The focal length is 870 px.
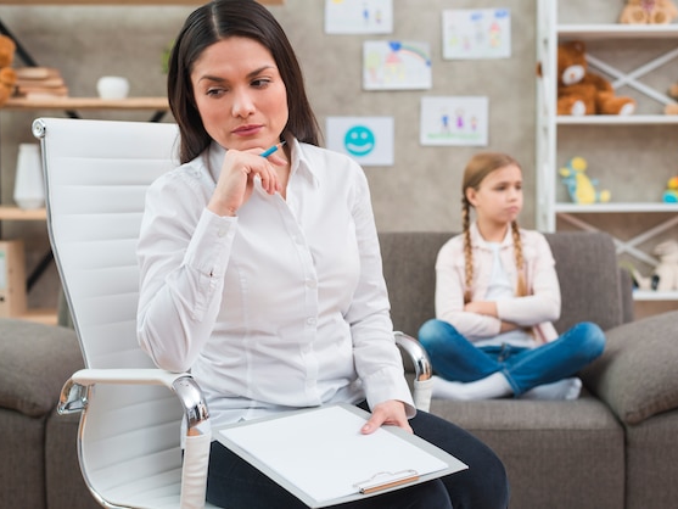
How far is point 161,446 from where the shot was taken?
1561 mm

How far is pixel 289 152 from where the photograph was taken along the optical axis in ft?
4.84

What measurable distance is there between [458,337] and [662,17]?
2311mm

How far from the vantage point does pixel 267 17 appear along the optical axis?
1.35m

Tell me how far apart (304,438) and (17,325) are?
4.31ft

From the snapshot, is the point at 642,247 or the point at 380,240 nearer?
the point at 380,240

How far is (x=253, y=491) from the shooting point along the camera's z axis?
120cm

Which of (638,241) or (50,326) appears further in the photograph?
(638,241)

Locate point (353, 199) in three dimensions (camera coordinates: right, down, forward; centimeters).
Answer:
(3, -10, 150)

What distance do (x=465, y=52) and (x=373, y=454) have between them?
123 inches

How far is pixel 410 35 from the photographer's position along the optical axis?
4.03 meters

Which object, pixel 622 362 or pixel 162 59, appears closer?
pixel 622 362

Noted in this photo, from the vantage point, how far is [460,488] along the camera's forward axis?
129 cm

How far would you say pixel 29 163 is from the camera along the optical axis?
3.81m

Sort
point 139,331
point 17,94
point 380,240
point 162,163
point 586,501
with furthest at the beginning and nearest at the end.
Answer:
1. point 17,94
2. point 380,240
3. point 586,501
4. point 162,163
5. point 139,331

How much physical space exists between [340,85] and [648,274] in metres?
1.69

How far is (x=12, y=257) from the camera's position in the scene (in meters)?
3.84

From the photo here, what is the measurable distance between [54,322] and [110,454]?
8.02ft

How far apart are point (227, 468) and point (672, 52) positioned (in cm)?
340

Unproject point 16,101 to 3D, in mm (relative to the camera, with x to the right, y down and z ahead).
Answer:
(-1359, -644, 3661)

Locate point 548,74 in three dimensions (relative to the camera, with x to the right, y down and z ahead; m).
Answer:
(0.91, -0.78, 3.76)

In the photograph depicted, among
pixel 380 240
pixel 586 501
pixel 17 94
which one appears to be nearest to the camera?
pixel 586 501

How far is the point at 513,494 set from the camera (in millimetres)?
1993
